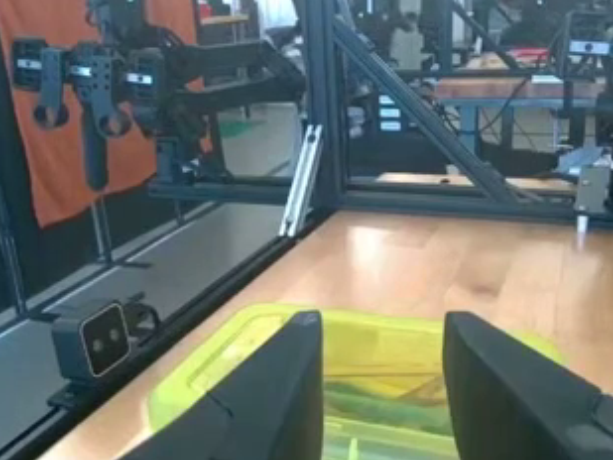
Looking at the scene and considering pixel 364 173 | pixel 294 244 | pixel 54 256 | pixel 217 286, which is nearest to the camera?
pixel 217 286

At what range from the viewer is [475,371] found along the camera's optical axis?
0.09 meters

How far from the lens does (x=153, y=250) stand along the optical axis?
325.1cm

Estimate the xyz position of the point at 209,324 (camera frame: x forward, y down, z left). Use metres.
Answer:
(0.556, 0.081, 0.083)

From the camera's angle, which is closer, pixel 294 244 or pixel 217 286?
pixel 217 286

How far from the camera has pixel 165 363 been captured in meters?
0.49

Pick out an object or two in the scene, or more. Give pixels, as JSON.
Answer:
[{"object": "box", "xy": [217, 377]}]

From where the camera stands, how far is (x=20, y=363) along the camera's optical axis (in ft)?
7.89

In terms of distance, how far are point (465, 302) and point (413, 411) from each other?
185 millimetres

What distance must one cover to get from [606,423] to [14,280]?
2786mm

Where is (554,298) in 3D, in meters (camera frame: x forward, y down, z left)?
(0.550, 0.060, -0.216)

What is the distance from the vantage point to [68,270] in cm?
285.6

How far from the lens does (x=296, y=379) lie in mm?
79

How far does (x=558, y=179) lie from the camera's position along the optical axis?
844mm

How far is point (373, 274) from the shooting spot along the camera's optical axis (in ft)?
2.08

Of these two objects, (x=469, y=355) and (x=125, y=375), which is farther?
(x=125, y=375)

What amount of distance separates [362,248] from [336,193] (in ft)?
0.51

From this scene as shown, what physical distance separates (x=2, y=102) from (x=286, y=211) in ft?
6.71
